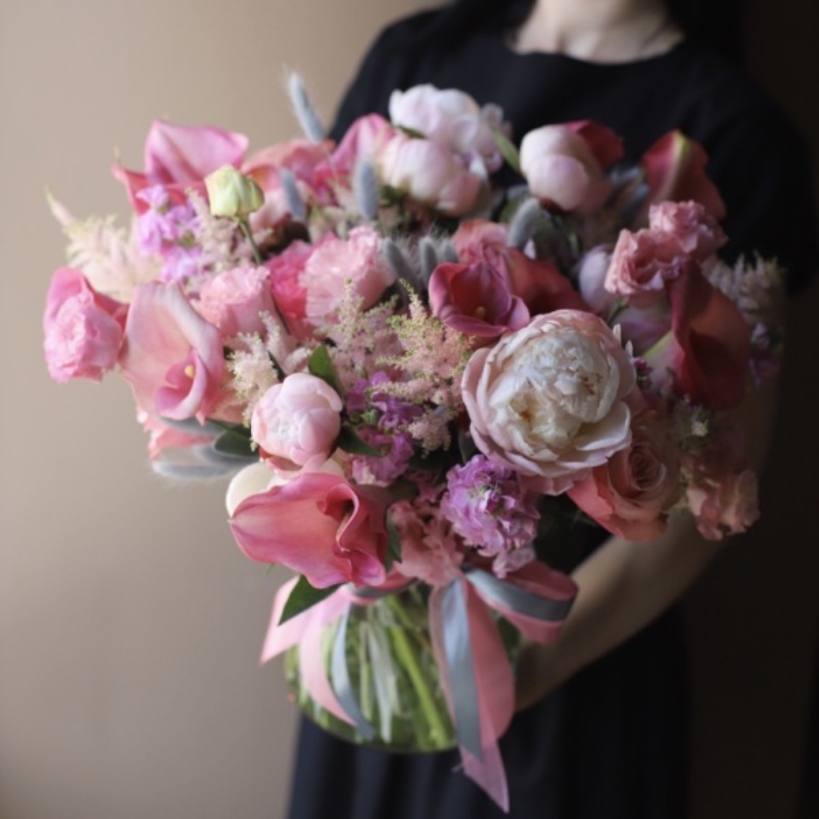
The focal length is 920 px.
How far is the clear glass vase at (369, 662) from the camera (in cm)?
72.9
